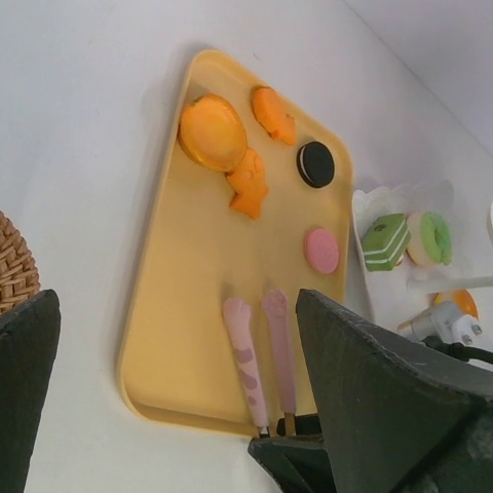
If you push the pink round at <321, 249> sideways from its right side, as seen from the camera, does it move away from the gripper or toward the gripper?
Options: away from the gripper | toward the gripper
toward the gripper

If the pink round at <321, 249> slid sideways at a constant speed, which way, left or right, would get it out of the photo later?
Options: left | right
left

